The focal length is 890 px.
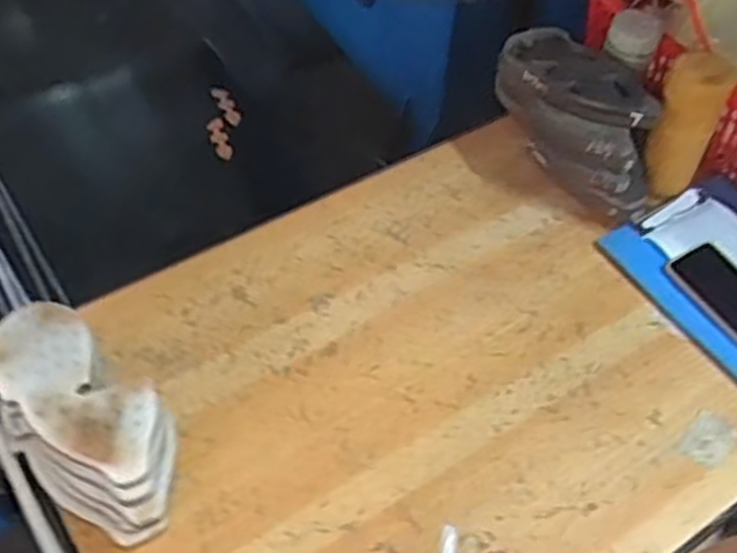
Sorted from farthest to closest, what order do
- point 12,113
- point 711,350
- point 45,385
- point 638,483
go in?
point 12,113 > point 711,350 > point 638,483 > point 45,385

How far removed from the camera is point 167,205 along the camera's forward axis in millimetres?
2308

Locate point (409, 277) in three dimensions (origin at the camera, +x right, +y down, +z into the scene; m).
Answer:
(0.051, 0.001, 1.103)

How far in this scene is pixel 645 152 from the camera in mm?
1095

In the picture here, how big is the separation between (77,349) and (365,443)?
314 mm

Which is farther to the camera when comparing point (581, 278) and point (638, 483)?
point (581, 278)

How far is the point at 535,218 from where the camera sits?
117.4cm

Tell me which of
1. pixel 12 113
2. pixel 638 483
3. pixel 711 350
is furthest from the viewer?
pixel 12 113

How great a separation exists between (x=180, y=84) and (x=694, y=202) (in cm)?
140.4

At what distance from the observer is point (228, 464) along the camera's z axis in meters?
0.931

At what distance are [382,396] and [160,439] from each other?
285mm

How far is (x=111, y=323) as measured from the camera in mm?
1041

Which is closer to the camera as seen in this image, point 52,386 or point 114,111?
point 52,386

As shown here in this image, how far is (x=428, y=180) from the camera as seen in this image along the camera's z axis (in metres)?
1.202

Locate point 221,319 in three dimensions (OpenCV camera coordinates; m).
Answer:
(-0.173, 0.050, 1.054)

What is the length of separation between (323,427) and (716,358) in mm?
463

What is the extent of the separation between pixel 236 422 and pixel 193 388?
66mm

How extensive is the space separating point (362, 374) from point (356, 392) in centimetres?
2.5

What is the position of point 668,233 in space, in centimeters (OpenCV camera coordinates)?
(38.3, -5.5, 113.1)

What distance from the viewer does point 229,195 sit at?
2327mm

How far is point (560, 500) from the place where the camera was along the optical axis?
0.916 meters

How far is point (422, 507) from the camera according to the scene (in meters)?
0.912
